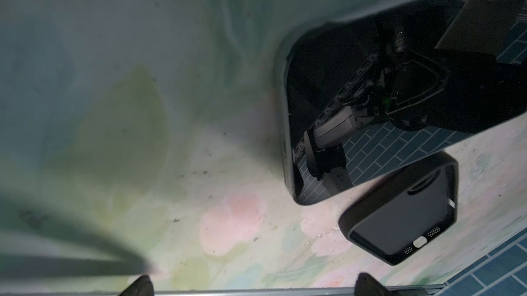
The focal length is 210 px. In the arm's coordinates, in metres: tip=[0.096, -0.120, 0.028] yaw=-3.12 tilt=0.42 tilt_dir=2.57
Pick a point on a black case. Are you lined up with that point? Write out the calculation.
Black case: at (406, 210)
Going straight down, the gripper lands at: (236, 241)
Offset right in the image ≈ 0.135 m
Offset up in the image ≈ -0.029 m (measured in the arm's xy plane; from this camera angle, the point appears above the landing spot)
Image right, in the arm's axes = (cos(yaw), sin(yaw)) = (cos(-3.12), sin(-3.12)) = (-1.000, -0.022)
Image up, in the arm's axes = (-sin(yaw), cos(yaw)) = (0.022, -1.000)
Move = offset right × image right + offset up × image up = 0.135 × (-1.000, -0.022) + (-0.029) × (0.022, -1.000) = (-0.136, 0.026) m
New position = tip + move = (0.096, -0.120) + (-0.136, 0.026) = (-0.040, -0.094) m
Length of the move = √((-0.136)² + 0.026²) = 0.138 m
Lined up (within 0.02 m)? 0.138 ≥ 0.02, so no
